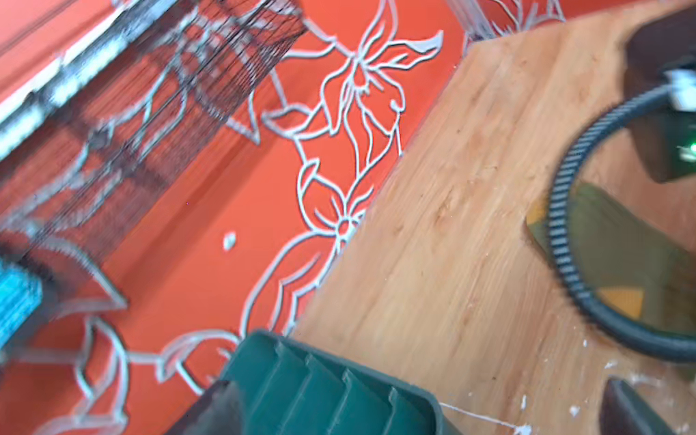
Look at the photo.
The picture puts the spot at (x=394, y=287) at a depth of 22.8 inches.
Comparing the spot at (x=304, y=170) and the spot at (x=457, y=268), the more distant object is the spot at (x=304, y=170).
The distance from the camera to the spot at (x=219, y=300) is 25.5 inches.
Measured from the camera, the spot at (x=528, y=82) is 24.6 inches away.
